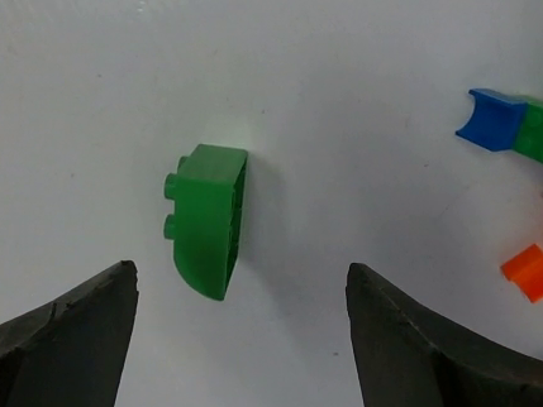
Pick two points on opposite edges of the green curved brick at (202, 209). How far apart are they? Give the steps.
Real size ≈ 5.3 cm
Endpoints: (194, 289), (209, 144)
Apparent size = √((209 − 194)² + (289 − 144)²) = 146 px
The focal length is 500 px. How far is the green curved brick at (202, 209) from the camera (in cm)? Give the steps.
Distance = focal length × real size ÷ apparent size = 500 × 5.3 ÷ 146 = 18.2 cm
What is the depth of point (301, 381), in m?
0.24
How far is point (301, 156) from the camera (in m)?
0.18
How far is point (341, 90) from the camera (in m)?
0.17
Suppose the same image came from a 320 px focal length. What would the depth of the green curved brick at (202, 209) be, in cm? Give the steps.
Distance = focal length × real size ÷ apparent size = 320 × 5.3 ÷ 146 = 11.6 cm
